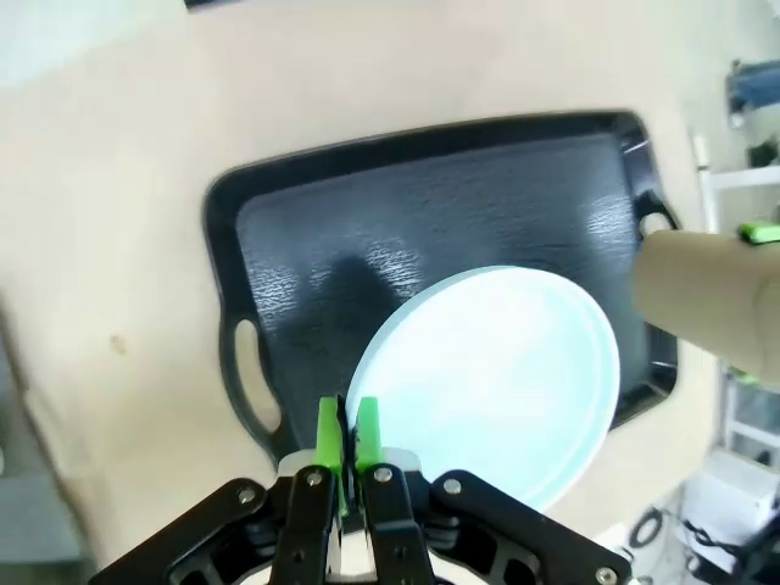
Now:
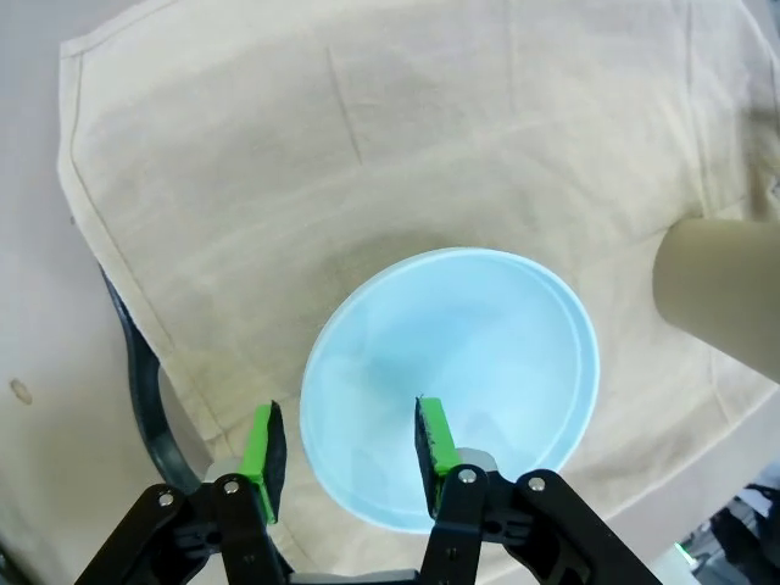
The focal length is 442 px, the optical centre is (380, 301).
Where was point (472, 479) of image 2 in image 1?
on the gripper
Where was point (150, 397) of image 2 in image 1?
[229, 345]
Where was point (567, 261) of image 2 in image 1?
hidden
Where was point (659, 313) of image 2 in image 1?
hidden
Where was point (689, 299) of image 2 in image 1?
hidden
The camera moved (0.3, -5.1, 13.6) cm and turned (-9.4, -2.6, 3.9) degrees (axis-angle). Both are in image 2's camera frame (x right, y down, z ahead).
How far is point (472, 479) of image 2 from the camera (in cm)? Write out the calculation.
In image 1: it moves with the camera, so can't triangulate
Depth ≈ 10.2 cm
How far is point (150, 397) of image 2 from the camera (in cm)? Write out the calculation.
In image 1: (229, 345)
Lens distortion: too large to triangulate
Depth ≈ 15.9 cm
